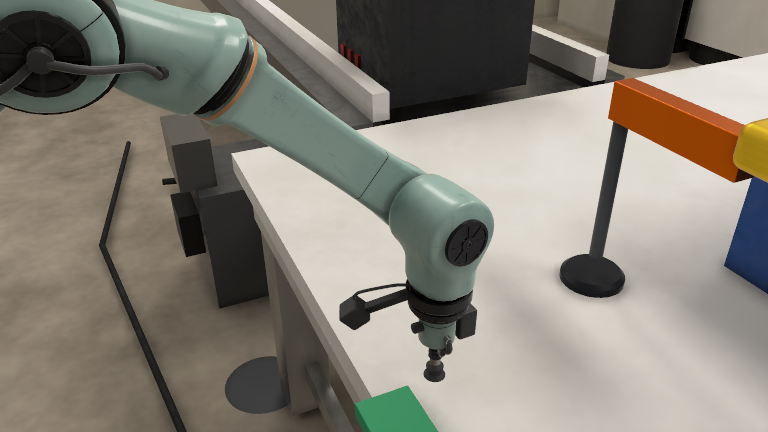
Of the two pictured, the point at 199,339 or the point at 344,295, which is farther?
the point at 199,339

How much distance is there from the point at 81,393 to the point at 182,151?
2.613ft

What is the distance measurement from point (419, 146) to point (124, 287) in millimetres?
1397

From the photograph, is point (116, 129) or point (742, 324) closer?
point (742, 324)

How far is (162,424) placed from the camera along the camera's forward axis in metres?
1.863

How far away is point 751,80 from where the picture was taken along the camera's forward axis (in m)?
2.005

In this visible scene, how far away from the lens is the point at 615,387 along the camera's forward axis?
3.020 ft

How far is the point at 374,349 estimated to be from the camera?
0.992 metres

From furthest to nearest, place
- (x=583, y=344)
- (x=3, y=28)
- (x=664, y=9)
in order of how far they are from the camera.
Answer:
1. (x=664, y=9)
2. (x=583, y=344)
3. (x=3, y=28)

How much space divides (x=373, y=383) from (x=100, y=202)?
95.64 inches

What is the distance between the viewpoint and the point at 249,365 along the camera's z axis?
2063 mm

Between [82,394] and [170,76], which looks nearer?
[170,76]

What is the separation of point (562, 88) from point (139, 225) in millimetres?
1833

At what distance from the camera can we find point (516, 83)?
2004 millimetres

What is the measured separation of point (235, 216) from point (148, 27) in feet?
5.725

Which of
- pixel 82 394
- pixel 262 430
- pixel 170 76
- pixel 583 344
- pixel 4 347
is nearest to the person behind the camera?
pixel 170 76

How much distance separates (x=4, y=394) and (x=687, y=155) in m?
2.004

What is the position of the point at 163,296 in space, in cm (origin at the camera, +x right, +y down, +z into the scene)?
(-80.5, 29.4, 237.1)

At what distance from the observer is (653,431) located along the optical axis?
2.800ft

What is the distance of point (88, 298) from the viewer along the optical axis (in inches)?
93.14

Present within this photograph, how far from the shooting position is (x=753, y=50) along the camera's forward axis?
414.4 centimetres

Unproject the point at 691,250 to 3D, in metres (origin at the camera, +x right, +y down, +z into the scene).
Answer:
(0.574, 0.064, 1.213)

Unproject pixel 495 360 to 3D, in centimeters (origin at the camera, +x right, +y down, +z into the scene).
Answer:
(16.6, 21.6, 96.9)
